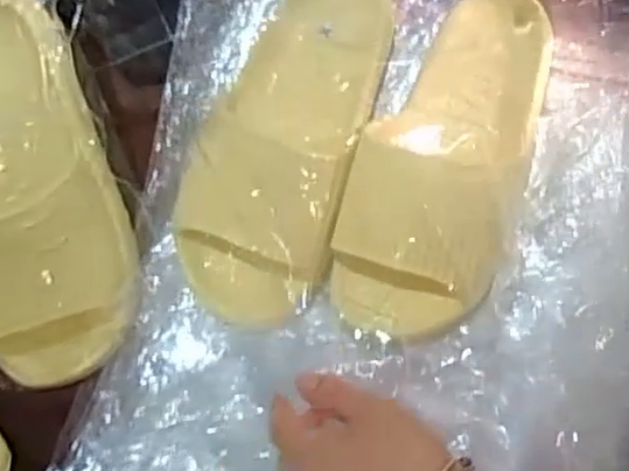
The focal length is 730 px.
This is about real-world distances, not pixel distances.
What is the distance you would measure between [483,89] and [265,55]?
0.486ft

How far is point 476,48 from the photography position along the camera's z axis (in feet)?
1.561

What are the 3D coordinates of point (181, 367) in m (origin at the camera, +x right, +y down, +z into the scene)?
(-0.079, 0.083, 0.506)

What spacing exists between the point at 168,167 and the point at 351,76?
0.453 feet

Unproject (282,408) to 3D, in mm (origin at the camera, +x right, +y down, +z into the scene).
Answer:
(-14, 95, 426)

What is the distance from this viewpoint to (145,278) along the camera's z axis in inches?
20.11

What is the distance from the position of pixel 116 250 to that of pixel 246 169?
10.3cm

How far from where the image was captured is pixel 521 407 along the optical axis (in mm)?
442

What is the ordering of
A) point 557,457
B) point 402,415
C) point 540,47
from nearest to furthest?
point 402,415 < point 557,457 < point 540,47

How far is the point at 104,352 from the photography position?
1.727 ft

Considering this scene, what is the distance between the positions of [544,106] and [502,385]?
0.184 metres

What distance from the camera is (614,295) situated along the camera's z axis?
0.418 m

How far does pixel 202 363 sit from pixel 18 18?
0.245 m

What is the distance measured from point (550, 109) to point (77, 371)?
357mm

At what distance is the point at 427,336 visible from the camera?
459 mm

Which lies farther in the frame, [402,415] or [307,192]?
[307,192]

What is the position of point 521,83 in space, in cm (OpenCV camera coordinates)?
(13.8, -10.3, 46.8)

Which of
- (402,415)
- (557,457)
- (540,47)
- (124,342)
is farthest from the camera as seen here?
(124,342)

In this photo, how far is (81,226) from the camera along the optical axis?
495mm

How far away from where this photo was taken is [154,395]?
19.97 inches

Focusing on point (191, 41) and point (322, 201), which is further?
point (191, 41)

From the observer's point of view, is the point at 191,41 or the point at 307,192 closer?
the point at 307,192

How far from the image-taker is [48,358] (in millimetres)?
545
